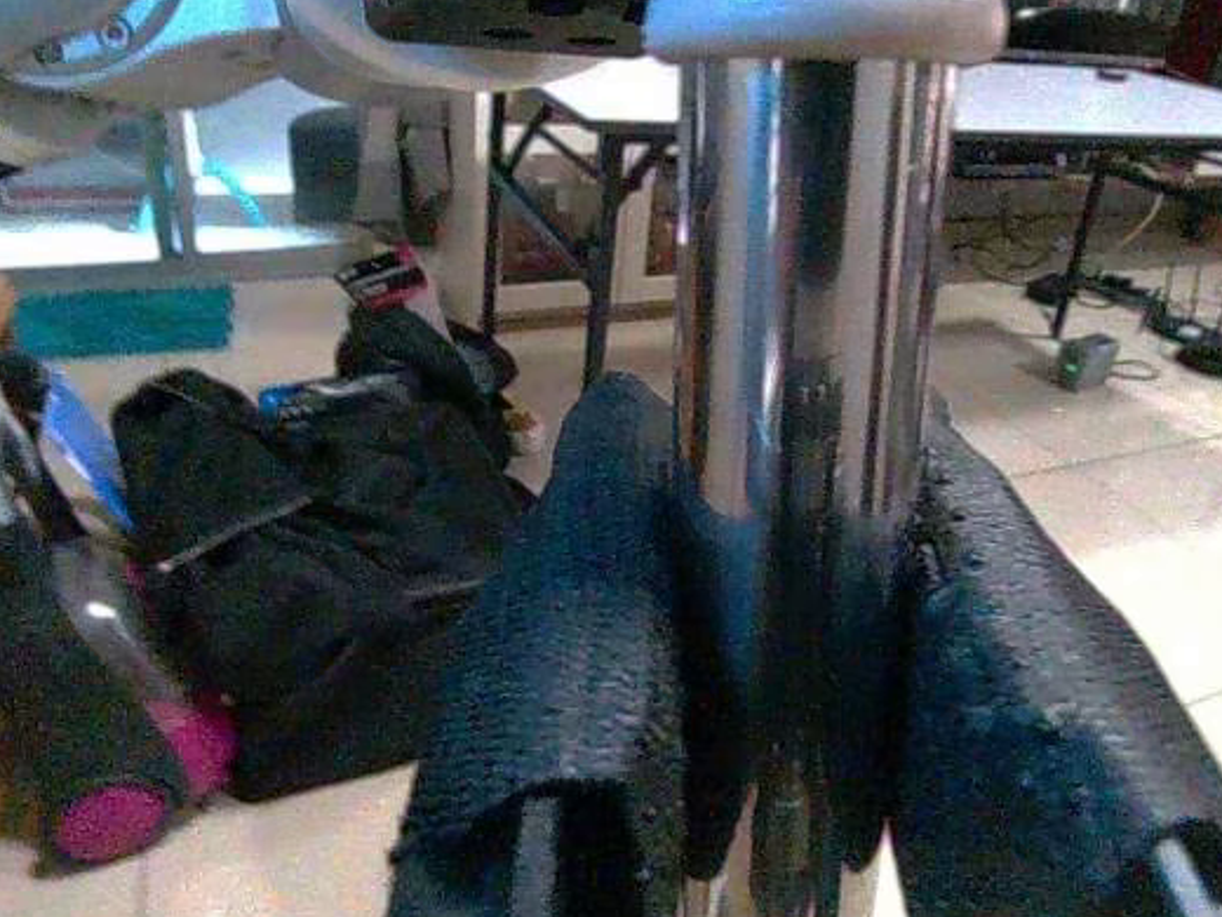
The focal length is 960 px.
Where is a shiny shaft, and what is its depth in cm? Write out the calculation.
Location: (837, 393)
Endpoints: (686, 491), (911, 499)
Span in the image = √((911 - 686)² + (499 - 491)²) = 225 px
Actual span ≈ 1.6 cm
Depth = focal length × actual span / span in the image = 960 × 1.6 / 225 = 6.8 cm
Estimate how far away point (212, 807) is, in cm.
102.1
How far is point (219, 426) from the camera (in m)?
1.03
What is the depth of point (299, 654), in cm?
96.2
